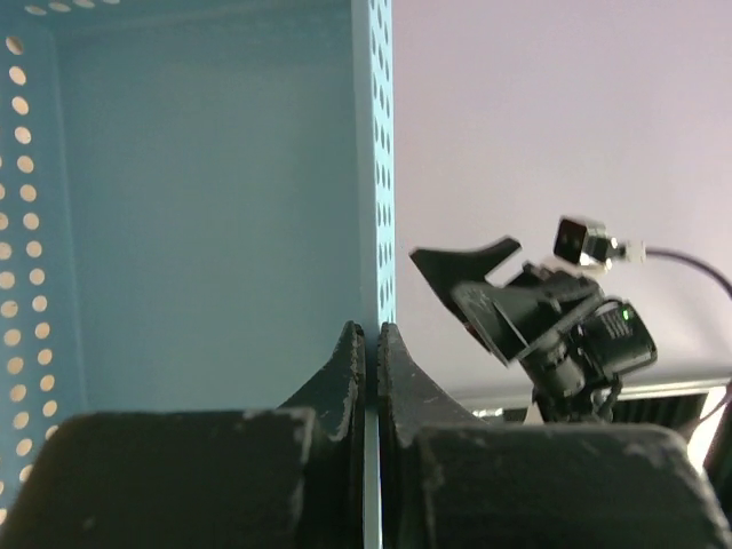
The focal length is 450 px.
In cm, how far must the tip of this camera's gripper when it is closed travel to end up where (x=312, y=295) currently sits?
7.5

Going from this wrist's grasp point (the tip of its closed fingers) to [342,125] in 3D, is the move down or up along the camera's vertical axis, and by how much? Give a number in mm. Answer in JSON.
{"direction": "up", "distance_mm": 90}

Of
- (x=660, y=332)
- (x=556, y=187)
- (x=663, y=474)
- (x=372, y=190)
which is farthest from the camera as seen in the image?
(x=660, y=332)

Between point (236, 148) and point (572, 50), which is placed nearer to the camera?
point (236, 148)

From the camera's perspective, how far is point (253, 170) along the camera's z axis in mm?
219

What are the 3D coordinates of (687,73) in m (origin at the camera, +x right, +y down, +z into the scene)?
(0.477, -0.304, 0.667)

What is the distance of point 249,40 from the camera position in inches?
8.44

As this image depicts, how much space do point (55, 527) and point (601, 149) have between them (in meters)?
0.796

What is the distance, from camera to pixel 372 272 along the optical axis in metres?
0.132

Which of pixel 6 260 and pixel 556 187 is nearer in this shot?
pixel 6 260

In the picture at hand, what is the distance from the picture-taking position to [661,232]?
73.9cm

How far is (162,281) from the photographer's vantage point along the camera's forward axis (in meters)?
0.232

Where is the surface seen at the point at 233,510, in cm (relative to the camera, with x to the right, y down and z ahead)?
(-0.9, 1.6, 3.0)

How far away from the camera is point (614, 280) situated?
2.529ft

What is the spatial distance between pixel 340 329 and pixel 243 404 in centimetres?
6.6

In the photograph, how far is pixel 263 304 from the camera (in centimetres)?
22.3

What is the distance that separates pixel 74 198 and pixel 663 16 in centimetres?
77.9

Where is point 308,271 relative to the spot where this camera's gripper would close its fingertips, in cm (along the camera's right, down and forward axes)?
(-3.2, -2.1, 6.8)

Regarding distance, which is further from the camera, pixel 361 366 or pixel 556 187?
pixel 556 187

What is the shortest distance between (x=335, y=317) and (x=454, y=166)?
54.4 cm

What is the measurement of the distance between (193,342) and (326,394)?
0.552 feet

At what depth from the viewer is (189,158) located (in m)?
0.224

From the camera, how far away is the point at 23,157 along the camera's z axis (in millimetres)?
219

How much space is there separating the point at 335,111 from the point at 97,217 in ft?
0.454

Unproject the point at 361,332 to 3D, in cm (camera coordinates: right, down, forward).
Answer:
(-0.3, 1.7, 13.0)

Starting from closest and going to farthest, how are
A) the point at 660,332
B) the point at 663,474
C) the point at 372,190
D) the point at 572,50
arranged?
the point at 663,474 → the point at 372,190 → the point at 572,50 → the point at 660,332

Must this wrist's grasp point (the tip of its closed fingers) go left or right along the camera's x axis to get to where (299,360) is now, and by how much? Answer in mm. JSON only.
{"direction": "left", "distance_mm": 37}
